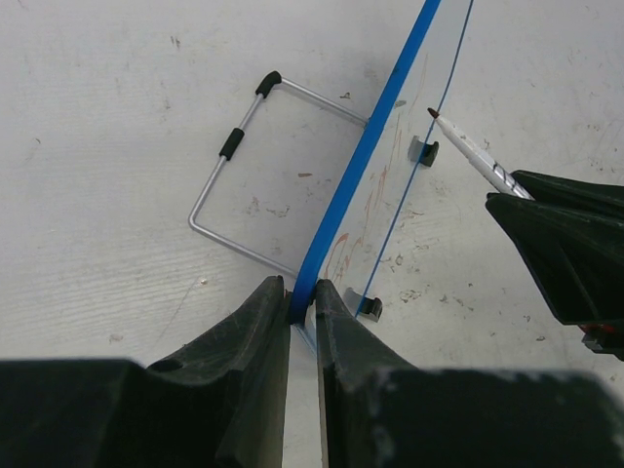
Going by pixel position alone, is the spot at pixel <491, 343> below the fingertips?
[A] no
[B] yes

[B] yes

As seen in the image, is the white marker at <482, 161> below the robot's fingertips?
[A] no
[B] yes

[A] no

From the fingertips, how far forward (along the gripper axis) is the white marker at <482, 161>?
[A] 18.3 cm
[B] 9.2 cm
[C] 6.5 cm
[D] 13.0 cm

[B] 9.2 cm

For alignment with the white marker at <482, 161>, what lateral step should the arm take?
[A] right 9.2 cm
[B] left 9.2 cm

[A] right 9.2 cm

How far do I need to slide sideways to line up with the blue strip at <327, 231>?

right 0.9 cm

